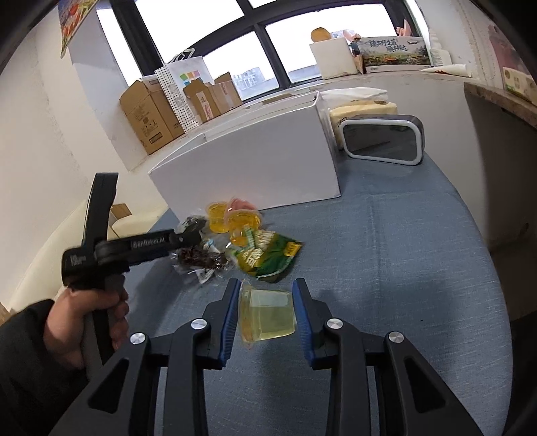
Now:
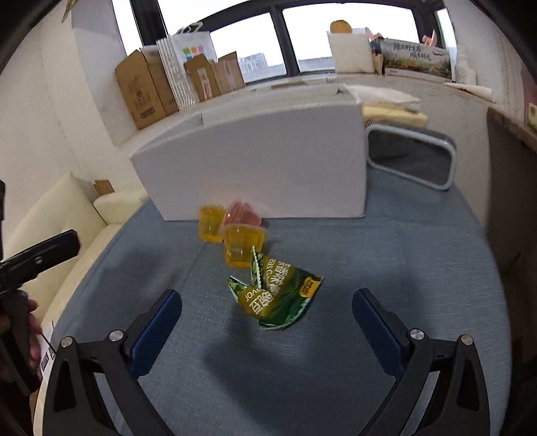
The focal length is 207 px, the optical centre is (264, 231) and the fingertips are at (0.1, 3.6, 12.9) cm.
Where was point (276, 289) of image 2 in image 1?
[265, 246]
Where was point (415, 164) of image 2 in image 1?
[392, 148]
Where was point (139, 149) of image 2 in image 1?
[154, 167]
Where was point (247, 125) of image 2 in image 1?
[238, 136]
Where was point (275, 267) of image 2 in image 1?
[263, 233]
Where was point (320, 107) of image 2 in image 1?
[291, 113]
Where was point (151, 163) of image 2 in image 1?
[167, 176]
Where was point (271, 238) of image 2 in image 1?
[267, 223]
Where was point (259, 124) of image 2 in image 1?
[246, 133]
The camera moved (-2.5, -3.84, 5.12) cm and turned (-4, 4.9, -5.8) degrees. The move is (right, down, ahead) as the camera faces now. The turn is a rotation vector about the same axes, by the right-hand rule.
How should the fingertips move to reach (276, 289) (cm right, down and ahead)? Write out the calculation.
Same point in image 1: (265, 246)
Lens distortion: small
Without the rotation = (265, 246) rotated by (4, -4.9, 5.8) degrees = (247, 231)
Parallax in y = 231 − 289 = -58 px
Pixels from centre = 231 − 231 = 0 px
Depth = (focal length × move down − pixels from centre × move ahead) ÷ parallax = (207 × (-3.84) − 0 × 5.12) ÷ (-58) = (-794.88 − 0) ÷ (-58) = -794.88 ÷ (-58) = 13.7 cm
Right of the camera = (x − centre x) × depth ÷ focal length = (276 − 264) × 13.7 ÷ 207 = 0.8 cm
Down from the camera = (y − centre y) × depth ÷ focal length = (289 − 231) × 13.7 ÷ 207 = 3.8 cm
Offset = (right, down, depth) − fingertips = (0.8, 3.8, 13.7) − (0.1, 3.6, 12.9) = (0.7, 0.2, 0.8) cm
Is that point where the fingertips would close? maybe
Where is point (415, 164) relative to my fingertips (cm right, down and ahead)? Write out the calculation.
Same point in image 1: (392, 148)
Lens distortion: too large to triangulate
Depth by eye ≈ 21.0 cm
Right of the camera ≈ 19.9 cm
Down from the camera ≈ -9.0 cm
Offset = (right, down, depth) − fingertips = (19.9, -9.0, 21.0) − (0.1, 3.6, 12.9) = (19.8, -12.6, 8.1) cm
Is that point where the fingertips would close? no
